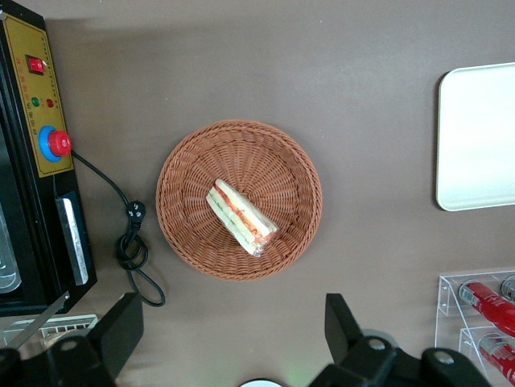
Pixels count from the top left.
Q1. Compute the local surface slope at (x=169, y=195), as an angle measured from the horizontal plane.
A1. 60 degrees

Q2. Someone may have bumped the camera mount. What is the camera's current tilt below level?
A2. 77 degrees

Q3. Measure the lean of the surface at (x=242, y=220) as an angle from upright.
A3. 46 degrees

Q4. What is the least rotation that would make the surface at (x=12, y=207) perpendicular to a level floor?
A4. 89 degrees

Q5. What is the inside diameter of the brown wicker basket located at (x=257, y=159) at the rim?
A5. 272 millimetres

